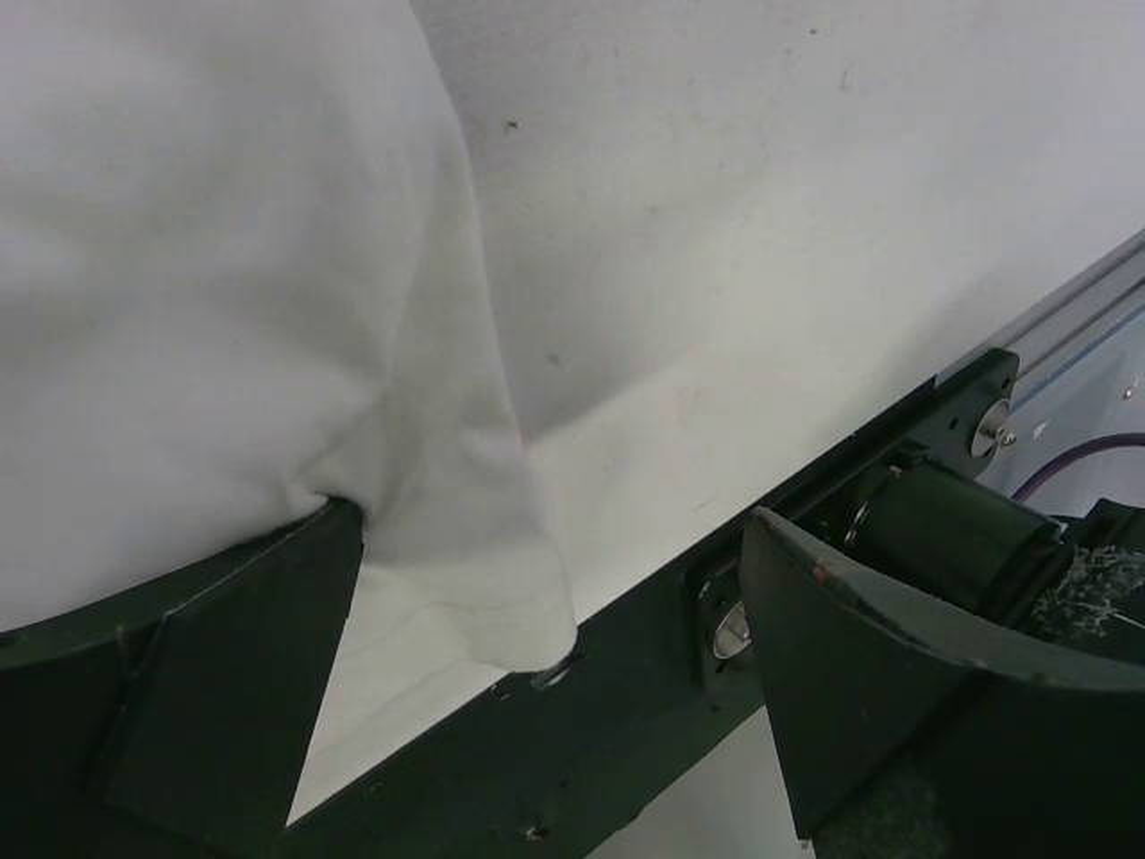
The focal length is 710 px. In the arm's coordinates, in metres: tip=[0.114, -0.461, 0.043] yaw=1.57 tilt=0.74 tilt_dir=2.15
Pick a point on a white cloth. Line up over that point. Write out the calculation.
White cloth: pixel (247, 335)
Where the gripper would land: (522, 499)
Gap right in the image ≈ -0.047 m
Gap up in the image ≈ 0.046 m
Image right, in the arm's axes = (cos(yaw), sin(yaw)) = (cos(1.57), sin(1.57)) = (0.001, 1.000)
Image up, in the arm's axes = (-sin(yaw), cos(yaw)) = (-1.000, 0.001)
Move = gap right × image right + gap up × image up = -0.047 × (0.001, 1.000) + 0.046 × (-1.000, 0.001) = (-0.046, -0.047) m
Target = tip + move = (0.114, -0.461) + (-0.046, -0.047) = (0.068, -0.508) m
Length of the move = √((-0.046)² + (-0.047)²) = 0.066 m
Lined up to begin with (within 0.02 m)? 0.066 ≥ 0.02, so no
